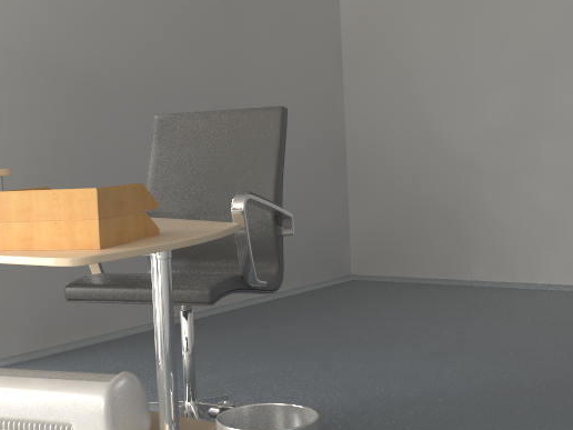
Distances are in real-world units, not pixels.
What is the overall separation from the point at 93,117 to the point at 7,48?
23.7 inches

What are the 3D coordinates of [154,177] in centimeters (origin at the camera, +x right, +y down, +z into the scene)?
(-45, -13, 334)

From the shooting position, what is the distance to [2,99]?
433 cm

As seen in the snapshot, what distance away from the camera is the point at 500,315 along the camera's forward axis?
518 cm

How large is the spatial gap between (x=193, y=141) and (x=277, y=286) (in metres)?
0.58

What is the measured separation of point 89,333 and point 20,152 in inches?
38.2

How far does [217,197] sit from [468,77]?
3326 millimetres

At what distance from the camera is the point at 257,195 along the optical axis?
2.90 metres

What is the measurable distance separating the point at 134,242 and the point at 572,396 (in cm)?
211

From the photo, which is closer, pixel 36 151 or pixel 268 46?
pixel 36 151

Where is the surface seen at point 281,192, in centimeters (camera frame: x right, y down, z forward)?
(-2, -7, 321)

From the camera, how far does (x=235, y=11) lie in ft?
18.8

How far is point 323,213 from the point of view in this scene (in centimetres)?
649

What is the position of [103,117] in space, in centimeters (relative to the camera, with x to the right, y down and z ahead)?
(-91, -49, 485)

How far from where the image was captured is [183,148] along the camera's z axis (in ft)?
10.9

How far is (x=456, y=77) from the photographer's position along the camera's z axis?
245 inches

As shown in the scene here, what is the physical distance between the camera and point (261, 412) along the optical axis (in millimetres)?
2101

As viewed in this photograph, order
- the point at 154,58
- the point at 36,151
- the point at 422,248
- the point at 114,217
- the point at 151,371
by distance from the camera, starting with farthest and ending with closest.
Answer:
the point at 422,248
the point at 154,58
the point at 36,151
the point at 151,371
the point at 114,217

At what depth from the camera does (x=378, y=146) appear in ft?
21.6

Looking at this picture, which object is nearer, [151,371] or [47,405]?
[47,405]

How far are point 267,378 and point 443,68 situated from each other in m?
3.00

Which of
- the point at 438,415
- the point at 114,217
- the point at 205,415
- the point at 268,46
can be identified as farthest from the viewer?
the point at 268,46

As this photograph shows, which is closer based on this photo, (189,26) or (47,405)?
(47,405)
